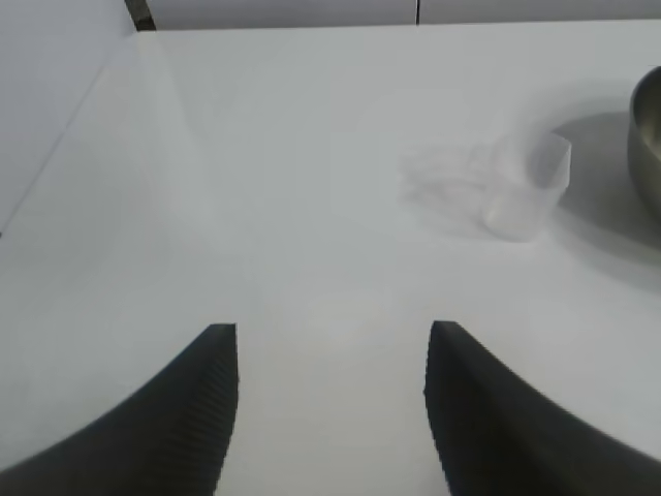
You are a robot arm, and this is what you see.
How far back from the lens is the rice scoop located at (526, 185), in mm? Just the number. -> 507
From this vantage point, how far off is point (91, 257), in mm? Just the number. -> 493
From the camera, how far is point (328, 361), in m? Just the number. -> 0.417
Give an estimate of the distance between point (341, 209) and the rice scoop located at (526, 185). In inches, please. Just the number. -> 6.9
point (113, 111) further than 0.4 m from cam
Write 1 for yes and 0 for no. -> 1
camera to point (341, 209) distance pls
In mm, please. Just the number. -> 508
